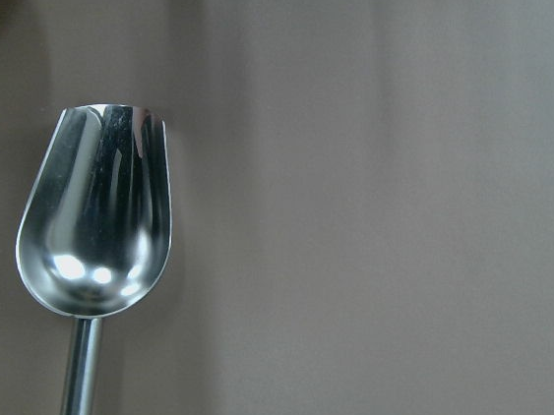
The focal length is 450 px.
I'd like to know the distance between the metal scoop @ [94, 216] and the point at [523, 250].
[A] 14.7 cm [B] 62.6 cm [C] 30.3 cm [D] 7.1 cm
[C] 30.3 cm
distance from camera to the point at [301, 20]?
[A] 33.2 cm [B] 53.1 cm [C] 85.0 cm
[A] 33.2 cm
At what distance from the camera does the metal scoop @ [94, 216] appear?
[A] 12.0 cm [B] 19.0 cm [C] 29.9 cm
[C] 29.9 cm
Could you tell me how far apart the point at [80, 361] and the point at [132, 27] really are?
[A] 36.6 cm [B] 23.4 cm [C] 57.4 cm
[B] 23.4 cm
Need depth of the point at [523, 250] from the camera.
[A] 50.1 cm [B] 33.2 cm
[B] 33.2 cm
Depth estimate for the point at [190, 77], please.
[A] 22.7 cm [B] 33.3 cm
[B] 33.3 cm
